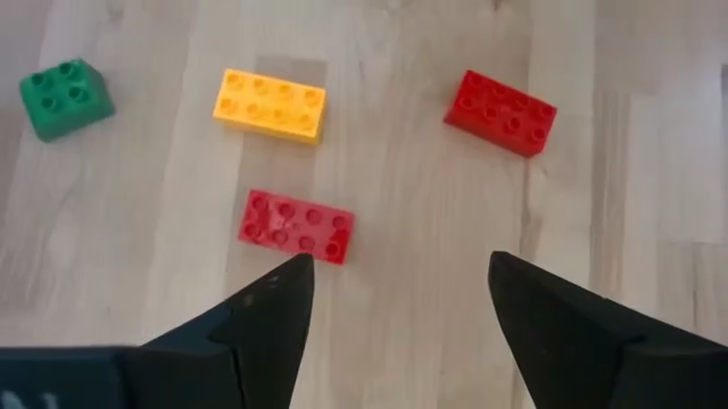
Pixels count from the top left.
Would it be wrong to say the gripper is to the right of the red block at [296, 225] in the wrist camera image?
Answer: no
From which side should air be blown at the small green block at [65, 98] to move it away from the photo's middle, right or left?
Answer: right
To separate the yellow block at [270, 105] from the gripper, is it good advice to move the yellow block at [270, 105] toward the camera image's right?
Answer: no
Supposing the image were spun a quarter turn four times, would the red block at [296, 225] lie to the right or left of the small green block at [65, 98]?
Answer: right
